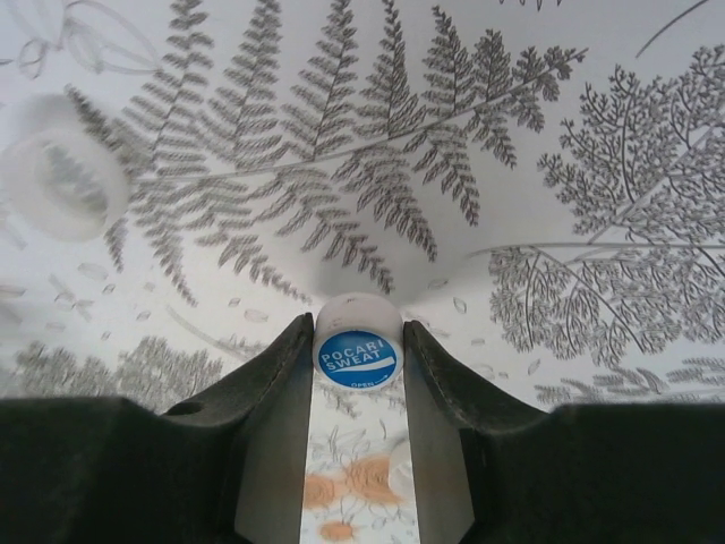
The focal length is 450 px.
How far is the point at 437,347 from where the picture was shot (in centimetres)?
11.2

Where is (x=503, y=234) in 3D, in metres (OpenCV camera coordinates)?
(0.044, -0.012, 0.142)

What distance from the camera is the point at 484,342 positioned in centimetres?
16.6

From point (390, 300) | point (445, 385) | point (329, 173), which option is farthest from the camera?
point (390, 300)

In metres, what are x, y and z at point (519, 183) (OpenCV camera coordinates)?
(0.046, -0.026, 0.133)

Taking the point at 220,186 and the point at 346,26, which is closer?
the point at 346,26

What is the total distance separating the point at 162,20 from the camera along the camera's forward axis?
0.380 feet

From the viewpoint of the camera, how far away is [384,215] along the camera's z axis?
0.14m

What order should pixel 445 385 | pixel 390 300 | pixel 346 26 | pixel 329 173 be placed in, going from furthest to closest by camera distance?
pixel 390 300 > pixel 329 173 > pixel 346 26 > pixel 445 385

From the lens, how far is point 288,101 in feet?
0.41

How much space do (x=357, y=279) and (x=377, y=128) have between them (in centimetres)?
5.2

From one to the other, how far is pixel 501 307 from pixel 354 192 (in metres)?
0.07

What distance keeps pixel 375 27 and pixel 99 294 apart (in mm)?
134

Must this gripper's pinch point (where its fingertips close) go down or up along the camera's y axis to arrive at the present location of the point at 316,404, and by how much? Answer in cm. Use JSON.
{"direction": "down", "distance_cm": 3.7}

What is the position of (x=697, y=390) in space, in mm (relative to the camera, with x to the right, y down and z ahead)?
(130, 47, 173)

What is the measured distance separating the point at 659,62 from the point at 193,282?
156 mm

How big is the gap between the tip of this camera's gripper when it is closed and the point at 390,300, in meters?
0.02

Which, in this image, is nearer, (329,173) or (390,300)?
(329,173)

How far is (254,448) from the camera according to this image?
0.07 m

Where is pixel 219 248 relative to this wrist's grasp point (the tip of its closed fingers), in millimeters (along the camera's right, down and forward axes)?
(-48, -26, 2)

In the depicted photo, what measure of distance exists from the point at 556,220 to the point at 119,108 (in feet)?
0.44

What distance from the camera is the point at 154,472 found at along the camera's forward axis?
0.140ft

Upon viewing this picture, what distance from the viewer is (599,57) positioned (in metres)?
0.12

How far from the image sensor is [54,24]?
118 mm

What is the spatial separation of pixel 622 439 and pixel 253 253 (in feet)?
0.44

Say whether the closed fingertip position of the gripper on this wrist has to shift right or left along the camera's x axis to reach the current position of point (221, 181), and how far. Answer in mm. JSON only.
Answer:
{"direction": "left", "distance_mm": 43}

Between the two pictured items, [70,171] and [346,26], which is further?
[70,171]
